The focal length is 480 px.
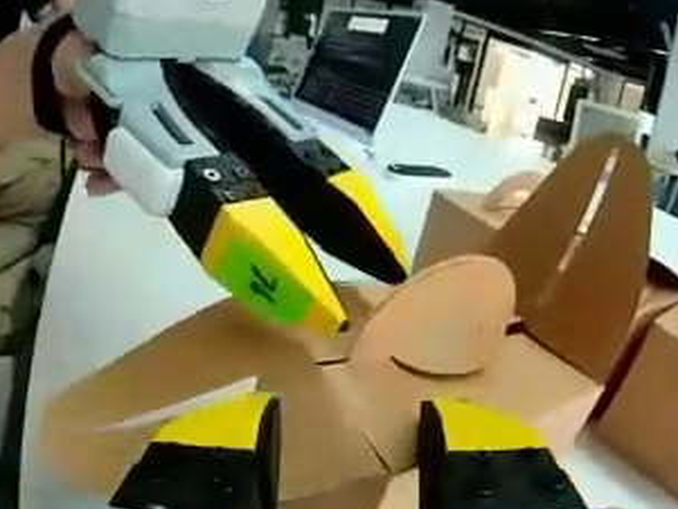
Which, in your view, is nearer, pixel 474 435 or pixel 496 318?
pixel 474 435

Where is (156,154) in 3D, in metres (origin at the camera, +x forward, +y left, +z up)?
(0.138, 0.057, 0.030)

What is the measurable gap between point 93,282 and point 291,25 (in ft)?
19.32

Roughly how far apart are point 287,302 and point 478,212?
0.23 metres

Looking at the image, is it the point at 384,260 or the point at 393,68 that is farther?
the point at 393,68

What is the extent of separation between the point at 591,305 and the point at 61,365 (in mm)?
246

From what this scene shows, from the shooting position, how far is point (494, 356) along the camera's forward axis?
0.15m

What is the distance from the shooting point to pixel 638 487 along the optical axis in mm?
201

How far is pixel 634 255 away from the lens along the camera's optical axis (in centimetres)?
15.0

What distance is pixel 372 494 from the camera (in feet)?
0.36

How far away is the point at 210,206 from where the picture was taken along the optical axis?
0.13 meters

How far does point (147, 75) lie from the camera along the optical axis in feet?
0.52

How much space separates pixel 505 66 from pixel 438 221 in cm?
541.4

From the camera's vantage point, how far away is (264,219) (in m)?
0.14

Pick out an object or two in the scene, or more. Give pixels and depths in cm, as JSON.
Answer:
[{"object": "opened box", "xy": [296, 413], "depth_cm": 12.8}]

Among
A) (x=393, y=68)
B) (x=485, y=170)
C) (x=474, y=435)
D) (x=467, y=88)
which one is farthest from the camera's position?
(x=467, y=88)

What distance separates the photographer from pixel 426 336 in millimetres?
143

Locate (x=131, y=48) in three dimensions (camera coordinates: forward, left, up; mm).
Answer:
(156, 80, 76)
